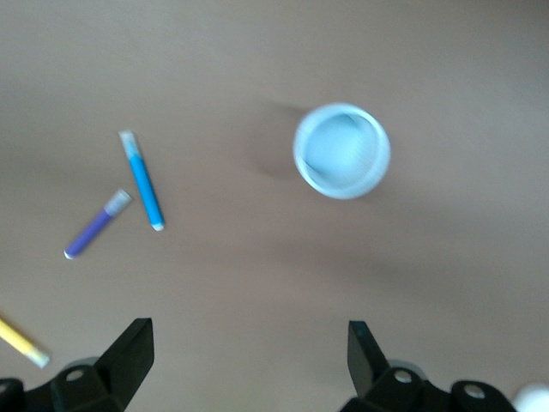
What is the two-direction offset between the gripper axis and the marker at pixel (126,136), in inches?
Left 7.0 inches; up 4.7 inches
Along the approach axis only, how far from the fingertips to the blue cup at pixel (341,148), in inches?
About 10.4 inches
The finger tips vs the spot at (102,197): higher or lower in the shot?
Lower
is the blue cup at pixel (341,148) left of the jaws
Nope
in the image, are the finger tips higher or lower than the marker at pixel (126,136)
Lower
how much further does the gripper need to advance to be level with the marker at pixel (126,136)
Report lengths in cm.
About 27.4 centimetres
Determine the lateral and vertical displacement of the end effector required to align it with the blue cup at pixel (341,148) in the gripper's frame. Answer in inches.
Right 3.7 inches; up 4.1 inches
